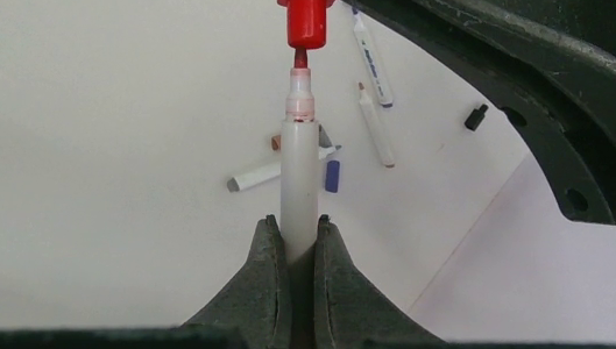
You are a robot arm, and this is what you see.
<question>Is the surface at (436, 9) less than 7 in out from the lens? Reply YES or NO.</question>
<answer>YES.</answer>
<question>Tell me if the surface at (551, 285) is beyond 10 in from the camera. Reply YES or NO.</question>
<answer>YES.</answer>
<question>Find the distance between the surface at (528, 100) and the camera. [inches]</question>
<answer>Roughly 5.3 in from the viewpoint.</answer>
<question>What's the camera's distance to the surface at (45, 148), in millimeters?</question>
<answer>I'd say 325 mm.</answer>
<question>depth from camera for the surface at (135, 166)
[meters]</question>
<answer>Somewhere near 0.368 m.</answer>
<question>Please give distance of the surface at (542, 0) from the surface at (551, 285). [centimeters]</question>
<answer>They're about 61.6 cm apart.</answer>
